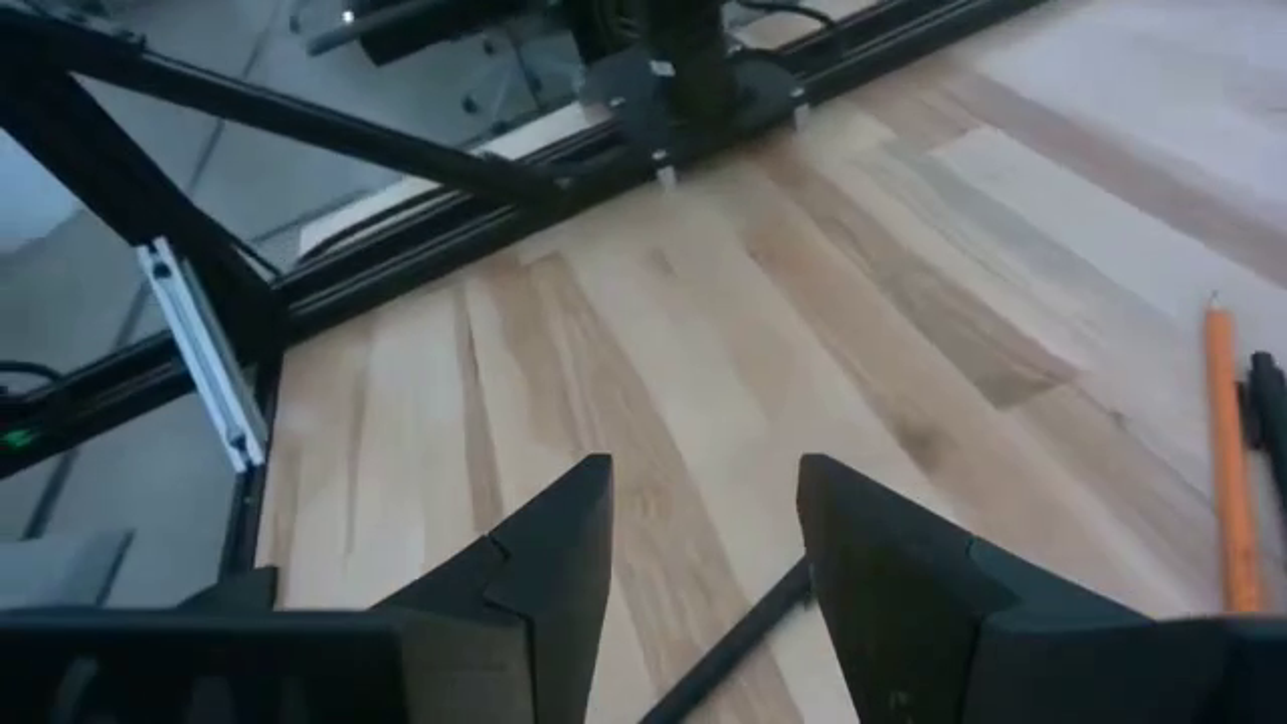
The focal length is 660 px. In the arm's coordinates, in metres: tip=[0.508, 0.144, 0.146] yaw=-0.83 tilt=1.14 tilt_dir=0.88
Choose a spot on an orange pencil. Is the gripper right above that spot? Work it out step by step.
Orange pencil: pixel (1243, 596)
Spot straight below the gripper: below the picture
Gap right in the picture ≈ 0.142 m
Gap up in the picture ≈ 0.029 m
Picture right, in the arm's axes = (cos(yaw), sin(yaw)) = (cos(-0.83), sin(-0.83)) = (0.675, -0.738)
Picture up, in the arm's axes = (-sin(yaw), cos(yaw)) = (0.738, 0.675)
Move = gap right · picture right + gap up · picture up = 0.142 · (0.675, -0.738) + 0.029 · (0.738, 0.675) = (0.117, -0.085) m
Goal = tip + move = (0.508, 0.144) + (0.117, -0.085) = (0.625, 0.059) m
Distance to move = √(0.117² + (-0.085)²) = 0.145 m
Lined up (within 0.02 m)? 0.145 ≥ 0.02, so no
